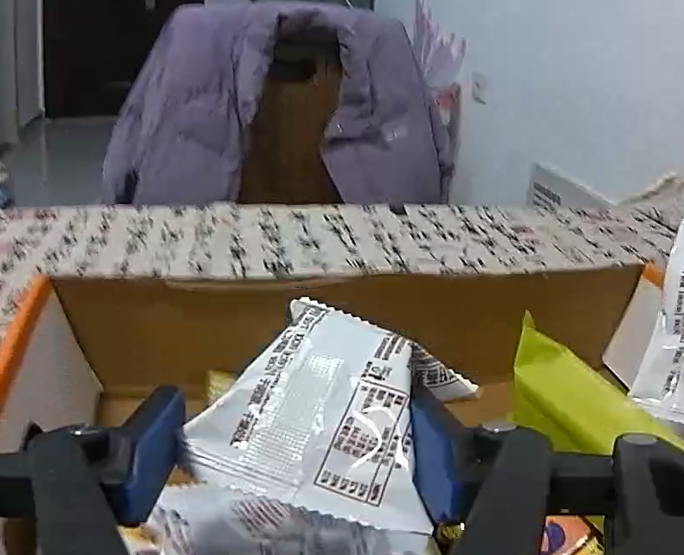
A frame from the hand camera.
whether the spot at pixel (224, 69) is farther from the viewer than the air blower air blower not found
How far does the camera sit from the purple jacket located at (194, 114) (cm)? 105.2
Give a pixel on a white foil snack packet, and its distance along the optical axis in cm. (314, 410), 14.6 centimeters
